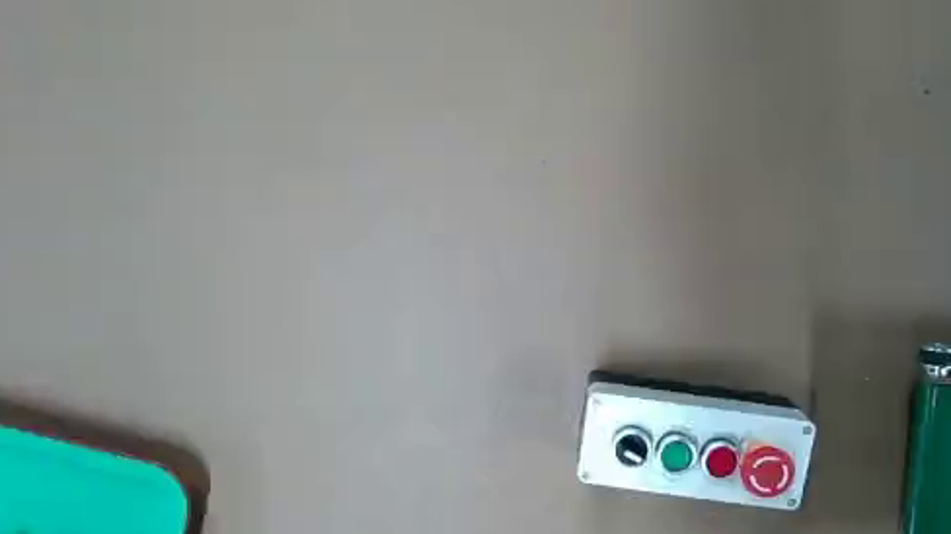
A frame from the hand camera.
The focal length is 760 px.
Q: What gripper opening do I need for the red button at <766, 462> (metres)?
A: Looks like 0.038 m.
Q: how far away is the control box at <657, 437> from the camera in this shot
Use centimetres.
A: Close to 55.9 cm.
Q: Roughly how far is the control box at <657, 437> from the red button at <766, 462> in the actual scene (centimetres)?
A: Somewhere around 8.1 cm.
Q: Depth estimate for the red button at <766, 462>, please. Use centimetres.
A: It's about 54.7 cm away.
